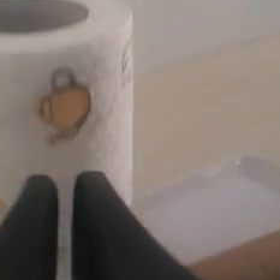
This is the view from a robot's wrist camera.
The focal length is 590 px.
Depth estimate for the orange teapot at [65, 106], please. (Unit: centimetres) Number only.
18.6
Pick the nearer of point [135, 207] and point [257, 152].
point [135, 207]
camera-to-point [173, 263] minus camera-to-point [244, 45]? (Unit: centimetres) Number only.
-76.1
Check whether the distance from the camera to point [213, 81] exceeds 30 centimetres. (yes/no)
yes
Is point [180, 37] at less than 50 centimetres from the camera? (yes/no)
no
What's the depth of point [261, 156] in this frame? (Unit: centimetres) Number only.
57.0
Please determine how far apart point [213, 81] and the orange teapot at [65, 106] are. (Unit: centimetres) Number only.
56.3
